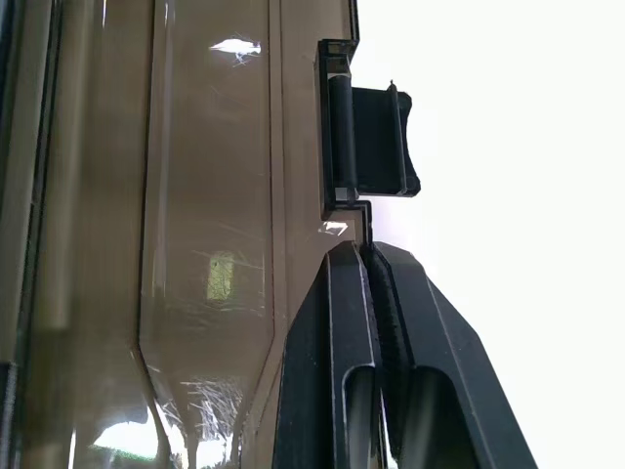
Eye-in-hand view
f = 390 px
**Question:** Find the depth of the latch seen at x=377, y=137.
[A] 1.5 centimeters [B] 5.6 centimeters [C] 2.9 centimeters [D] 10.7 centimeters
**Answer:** [D] 10.7 centimeters

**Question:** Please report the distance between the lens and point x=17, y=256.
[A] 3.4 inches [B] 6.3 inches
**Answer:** [A] 3.4 inches

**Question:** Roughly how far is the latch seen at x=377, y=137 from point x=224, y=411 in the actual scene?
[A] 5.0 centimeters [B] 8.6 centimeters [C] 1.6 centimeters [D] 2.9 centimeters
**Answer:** [B] 8.6 centimeters

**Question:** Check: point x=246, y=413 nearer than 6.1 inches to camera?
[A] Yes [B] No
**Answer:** [A] Yes

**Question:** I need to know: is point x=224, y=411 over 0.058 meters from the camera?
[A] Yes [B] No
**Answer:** [A] Yes

